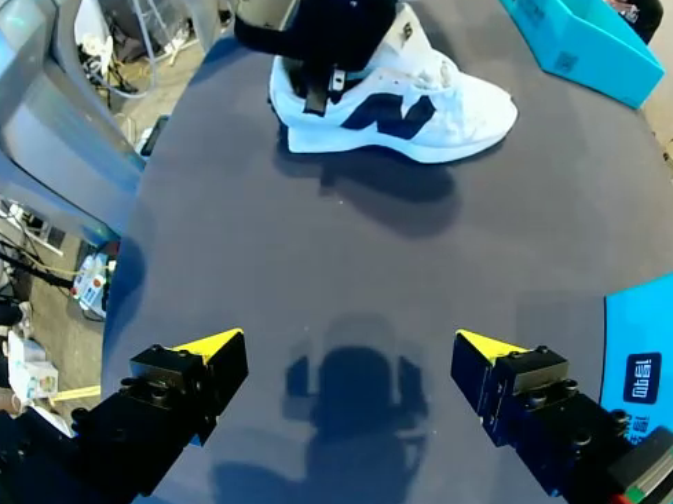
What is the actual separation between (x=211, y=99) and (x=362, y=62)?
1.013 feet

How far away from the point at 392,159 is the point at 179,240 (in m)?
0.275

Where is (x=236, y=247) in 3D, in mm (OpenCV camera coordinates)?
(-111, -4, 307)

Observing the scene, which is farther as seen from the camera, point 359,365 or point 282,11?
point 359,365

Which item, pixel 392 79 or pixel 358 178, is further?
pixel 358 178

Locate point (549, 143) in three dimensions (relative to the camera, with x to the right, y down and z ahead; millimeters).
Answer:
(303, -148, 308)

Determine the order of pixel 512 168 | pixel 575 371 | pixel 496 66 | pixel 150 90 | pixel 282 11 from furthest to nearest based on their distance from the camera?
pixel 150 90 > pixel 496 66 > pixel 512 168 > pixel 575 371 > pixel 282 11

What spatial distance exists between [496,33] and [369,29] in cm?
46.2

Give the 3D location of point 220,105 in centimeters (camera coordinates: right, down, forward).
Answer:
(-18.0, -21.9, 37.5)

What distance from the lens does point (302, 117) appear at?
276 mm

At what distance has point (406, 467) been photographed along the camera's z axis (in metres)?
0.226

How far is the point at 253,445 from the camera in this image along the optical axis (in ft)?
0.806

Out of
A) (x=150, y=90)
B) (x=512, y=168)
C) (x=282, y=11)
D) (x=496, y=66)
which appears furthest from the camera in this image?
(x=150, y=90)

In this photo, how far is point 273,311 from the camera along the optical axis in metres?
0.284

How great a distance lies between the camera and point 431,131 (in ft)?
0.882

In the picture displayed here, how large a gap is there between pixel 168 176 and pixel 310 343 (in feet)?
0.959

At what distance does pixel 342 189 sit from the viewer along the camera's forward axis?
31.5 centimetres

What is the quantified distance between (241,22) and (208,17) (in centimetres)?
152.2

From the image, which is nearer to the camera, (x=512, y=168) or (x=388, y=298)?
(x=388, y=298)

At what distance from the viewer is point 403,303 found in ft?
0.900

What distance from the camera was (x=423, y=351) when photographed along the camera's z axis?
10.21 inches

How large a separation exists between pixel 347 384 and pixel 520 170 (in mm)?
322

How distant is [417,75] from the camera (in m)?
0.231
